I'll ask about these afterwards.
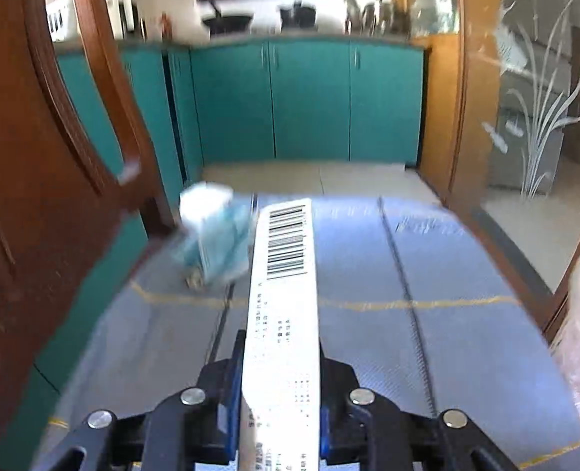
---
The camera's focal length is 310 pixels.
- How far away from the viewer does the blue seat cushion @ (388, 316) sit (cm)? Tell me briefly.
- 24 centimetres, roughly.
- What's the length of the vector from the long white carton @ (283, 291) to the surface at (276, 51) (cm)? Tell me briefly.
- 163 centimetres or so.
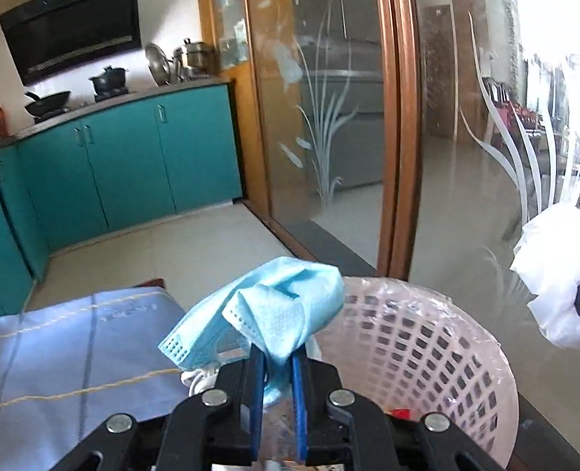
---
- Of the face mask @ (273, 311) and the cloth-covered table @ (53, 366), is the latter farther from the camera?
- Yes
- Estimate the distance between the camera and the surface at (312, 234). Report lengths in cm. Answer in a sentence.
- Its depth is about 115 centimetres.
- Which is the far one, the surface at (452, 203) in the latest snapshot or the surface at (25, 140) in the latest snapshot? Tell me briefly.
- Looks like the surface at (25, 140) in the latest snapshot.
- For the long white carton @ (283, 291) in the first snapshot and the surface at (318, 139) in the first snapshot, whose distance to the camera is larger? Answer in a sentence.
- The surface at (318, 139) in the first snapshot is the farther one.
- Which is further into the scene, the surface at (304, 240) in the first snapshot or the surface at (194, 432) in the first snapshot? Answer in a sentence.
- The surface at (304, 240) in the first snapshot is further away.
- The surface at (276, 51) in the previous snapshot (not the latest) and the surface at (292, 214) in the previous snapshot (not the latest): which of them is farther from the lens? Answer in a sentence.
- The surface at (276, 51) in the previous snapshot (not the latest) is deeper.
